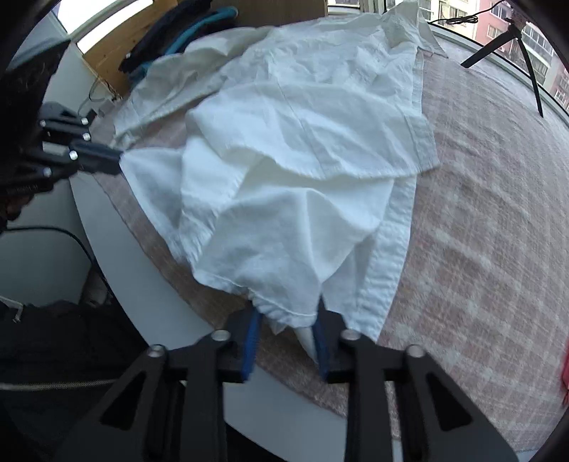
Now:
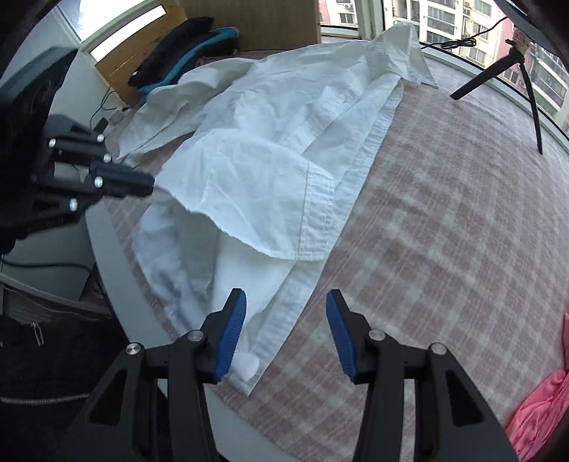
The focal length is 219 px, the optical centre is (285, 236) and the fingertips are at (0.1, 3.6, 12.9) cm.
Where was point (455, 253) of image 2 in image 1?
[509, 190]
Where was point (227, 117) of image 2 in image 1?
[259, 73]
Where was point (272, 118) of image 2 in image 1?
[308, 74]
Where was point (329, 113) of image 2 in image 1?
[372, 68]
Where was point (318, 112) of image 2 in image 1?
[362, 66]
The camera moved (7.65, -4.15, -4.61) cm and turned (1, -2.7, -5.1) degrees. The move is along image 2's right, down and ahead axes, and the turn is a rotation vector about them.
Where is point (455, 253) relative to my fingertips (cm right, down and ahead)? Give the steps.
In image 1: (509, 190)
Lens distortion: too large to triangulate
Depth by eye ≈ 16.5 cm
Right of the camera ≈ 16.5 cm
Down from the camera ≈ 1.6 cm
From the fingertips = (right, down, depth) − fingertips = (16.5, 1.6, 16.5) − (0.1, 3.6, 12.9) = (16.4, -2.0, 3.6) cm
Between the fingers? no
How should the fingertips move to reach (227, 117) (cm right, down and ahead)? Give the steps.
In image 1: (259, 73)
Lens distortion: too large to triangulate
Depth by eye ≈ 27.5 cm
Right of the camera ≈ -8.3 cm
Down from the camera ≈ -17.2 cm
From the fingertips = (right, down, depth) − fingertips = (-8.3, -17.2, 27.5) − (0.1, 3.6, 12.9) = (-8.4, -20.8, 14.6) cm
Between the fingers? no
